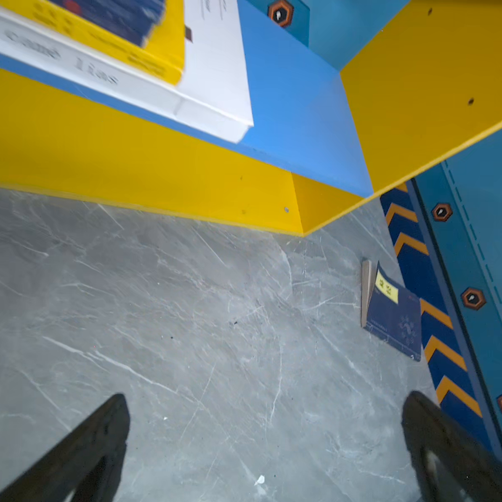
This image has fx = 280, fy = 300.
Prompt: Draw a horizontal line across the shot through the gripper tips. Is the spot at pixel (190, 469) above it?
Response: No

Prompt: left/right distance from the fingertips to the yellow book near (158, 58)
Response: 61 mm left

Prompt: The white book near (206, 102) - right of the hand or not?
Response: No

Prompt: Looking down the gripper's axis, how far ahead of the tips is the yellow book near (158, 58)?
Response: ~132 mm

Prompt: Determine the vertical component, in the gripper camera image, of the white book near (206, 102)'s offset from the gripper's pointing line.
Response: 84 mm up

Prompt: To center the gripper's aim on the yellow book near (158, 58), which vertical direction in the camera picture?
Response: Up

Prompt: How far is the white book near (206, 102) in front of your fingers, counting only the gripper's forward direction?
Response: ~156 mm

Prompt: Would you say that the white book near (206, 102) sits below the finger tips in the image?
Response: No

